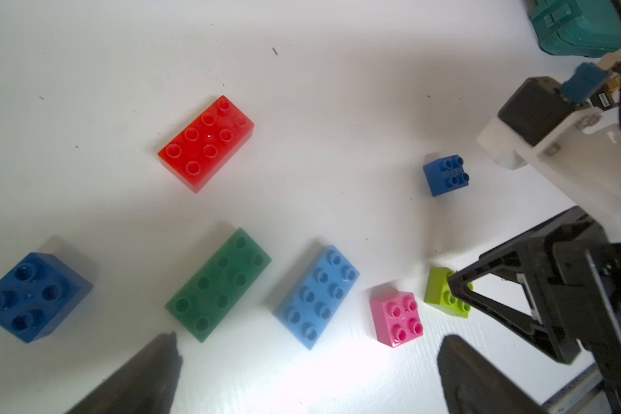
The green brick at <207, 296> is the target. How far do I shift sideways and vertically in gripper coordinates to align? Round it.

6 centimetres to the left, 4 centimetres down

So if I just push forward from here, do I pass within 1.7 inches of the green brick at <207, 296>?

no

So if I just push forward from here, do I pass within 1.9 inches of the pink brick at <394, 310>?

no

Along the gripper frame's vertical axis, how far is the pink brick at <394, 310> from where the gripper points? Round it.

8 centimetres down

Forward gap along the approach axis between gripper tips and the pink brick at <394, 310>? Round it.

approx. 9 centimetres

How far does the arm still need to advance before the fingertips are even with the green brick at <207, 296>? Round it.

approx. 6 centimetres

